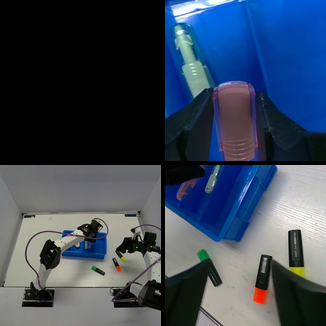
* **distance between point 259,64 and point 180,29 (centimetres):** 8.2
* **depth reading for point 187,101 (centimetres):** 23.9
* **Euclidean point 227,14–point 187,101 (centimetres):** 9.5
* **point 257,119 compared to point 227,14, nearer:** point 257,119
